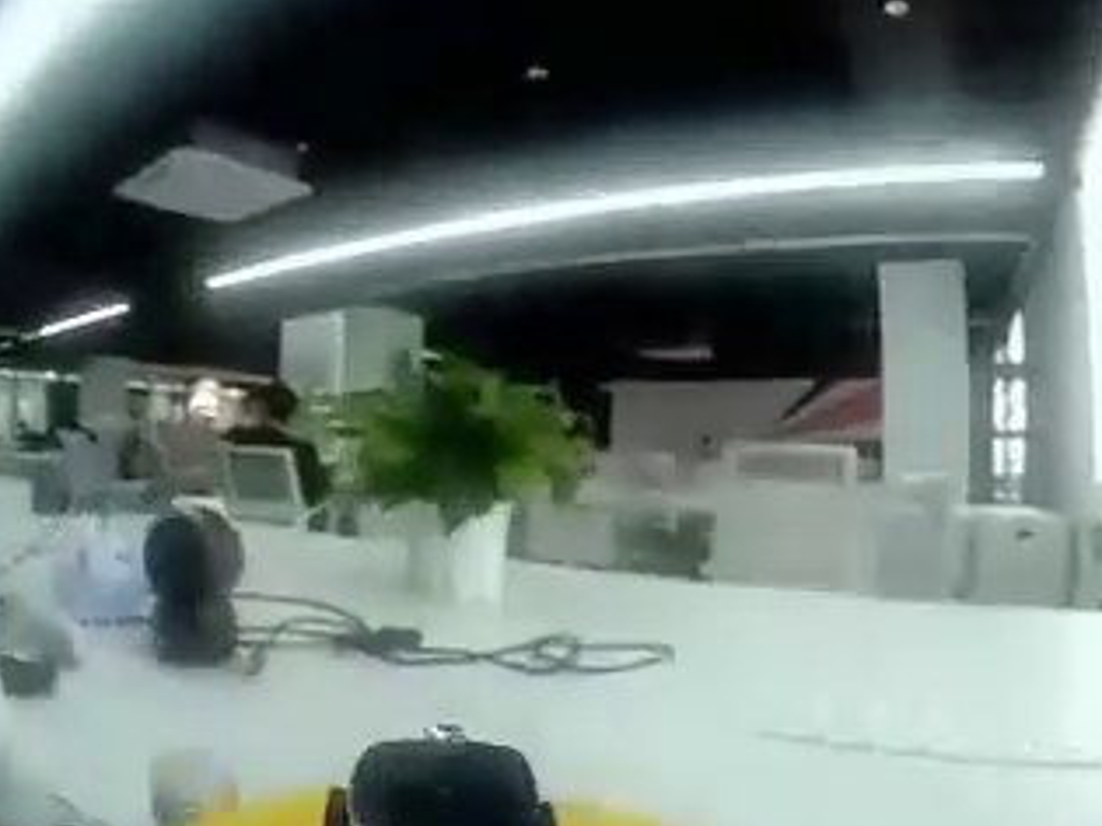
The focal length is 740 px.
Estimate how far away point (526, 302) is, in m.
5.546
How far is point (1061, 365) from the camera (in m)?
3.430
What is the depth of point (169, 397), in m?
5.075
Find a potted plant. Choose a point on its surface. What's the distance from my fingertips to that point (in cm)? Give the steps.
Where the fingertips would meet: pixel (533, 744), depth ≈ 12.8 cm
Potted plant: pixel (463, 439), depth ≈ 91.2 cm
Forward = object depth - fingertip depth = 91.2 - 12.8 = 78.4 cm
Right of the fingertips ≈ -2.2 cm
Down from the fingertips ≈ -6.0 cm
Distance = sqrt(forward^2 + right^2 + down^2) = sqrt(78.4^2 + (-2.2)^2 + (-6.0)^2) = 78.7 cm
